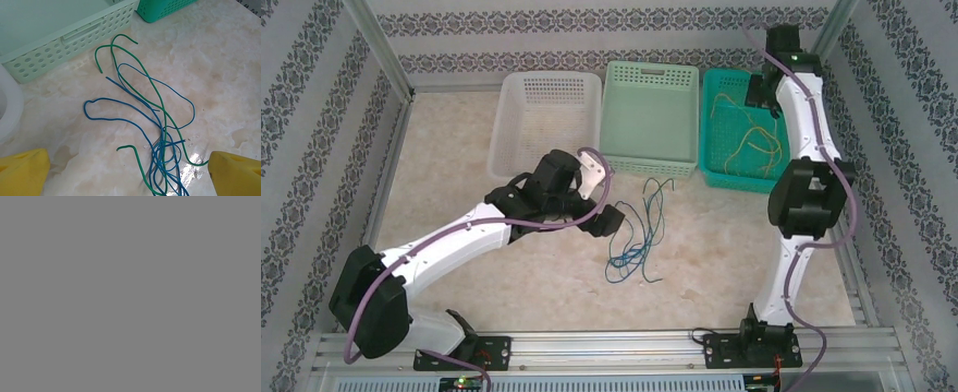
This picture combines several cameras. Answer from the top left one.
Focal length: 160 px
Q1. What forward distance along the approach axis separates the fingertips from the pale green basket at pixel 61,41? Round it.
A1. It's 0.18 metres.

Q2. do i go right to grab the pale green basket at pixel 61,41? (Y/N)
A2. N

